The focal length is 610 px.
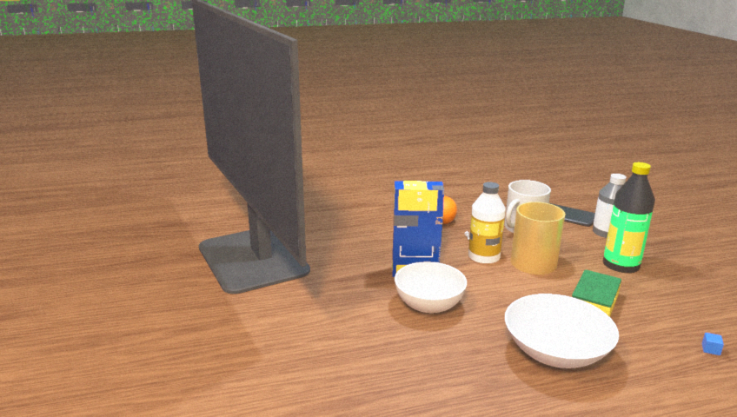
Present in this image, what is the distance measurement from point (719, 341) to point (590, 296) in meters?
0.198

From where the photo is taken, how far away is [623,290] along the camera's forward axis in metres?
1.122

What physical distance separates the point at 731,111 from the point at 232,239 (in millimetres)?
1900

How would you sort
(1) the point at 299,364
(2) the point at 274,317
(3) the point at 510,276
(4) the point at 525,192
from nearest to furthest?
(1) the point at 299,364, (2) the point at 274,317, (3) the point at 510,276, (4) the point at 525,192

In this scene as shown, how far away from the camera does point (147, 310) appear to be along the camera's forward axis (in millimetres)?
1053

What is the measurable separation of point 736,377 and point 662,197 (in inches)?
26.99

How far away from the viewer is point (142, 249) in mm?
1248

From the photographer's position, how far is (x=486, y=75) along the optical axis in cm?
272.9

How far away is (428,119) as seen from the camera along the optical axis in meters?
2.100

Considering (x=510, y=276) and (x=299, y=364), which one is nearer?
(x=299, y=364)

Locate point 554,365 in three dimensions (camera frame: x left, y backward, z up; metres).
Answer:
(-0.272, -0.895, -0.229)

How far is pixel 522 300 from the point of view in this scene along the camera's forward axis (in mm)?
1003

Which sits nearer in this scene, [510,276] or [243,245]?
[510,276]

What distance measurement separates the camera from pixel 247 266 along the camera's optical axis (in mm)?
1171

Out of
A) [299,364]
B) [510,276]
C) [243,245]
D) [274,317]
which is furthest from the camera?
[243,245]

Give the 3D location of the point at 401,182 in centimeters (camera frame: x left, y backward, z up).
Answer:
(-6.0, -110.8, 4.6)

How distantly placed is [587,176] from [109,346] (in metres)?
1.230

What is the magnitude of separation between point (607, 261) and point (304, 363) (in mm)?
635

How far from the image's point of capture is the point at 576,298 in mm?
1047

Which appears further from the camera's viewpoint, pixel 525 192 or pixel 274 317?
pixel 525 192

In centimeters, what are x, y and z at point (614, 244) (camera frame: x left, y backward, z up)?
(-46.9, -117.0, -6.9)

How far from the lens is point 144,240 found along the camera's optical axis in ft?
4.218

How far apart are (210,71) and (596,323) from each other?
33.20 inches
